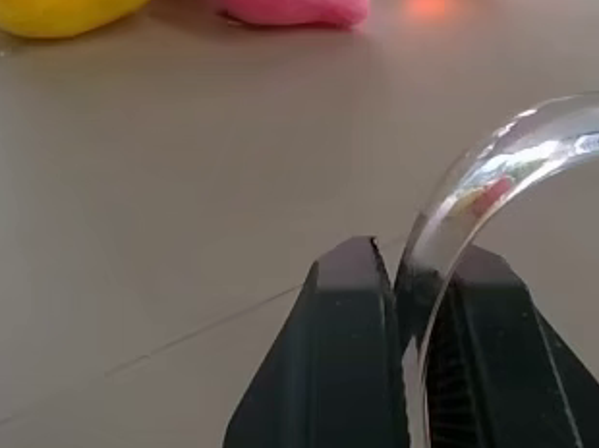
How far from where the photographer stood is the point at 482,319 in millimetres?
75

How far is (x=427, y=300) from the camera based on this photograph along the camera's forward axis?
0.082 m

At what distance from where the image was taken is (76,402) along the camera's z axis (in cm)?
16.7

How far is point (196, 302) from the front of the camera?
19.7 centimetres

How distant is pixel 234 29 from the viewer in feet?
1.163

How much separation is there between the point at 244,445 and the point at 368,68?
0.946ft

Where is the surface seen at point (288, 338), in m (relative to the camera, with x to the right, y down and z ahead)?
(-0.001, 0.011, 0.076)

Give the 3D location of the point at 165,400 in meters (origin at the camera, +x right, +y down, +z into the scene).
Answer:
(-0.029, 0.039, 0.170)

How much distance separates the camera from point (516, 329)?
74mm

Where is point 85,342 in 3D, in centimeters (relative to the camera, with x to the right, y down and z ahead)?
(-4.9, 2.8, 18.2)

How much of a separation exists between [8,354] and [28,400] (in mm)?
15

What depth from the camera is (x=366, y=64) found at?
0.344 metres

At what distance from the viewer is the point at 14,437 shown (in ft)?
0.518

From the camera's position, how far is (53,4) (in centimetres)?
29.9
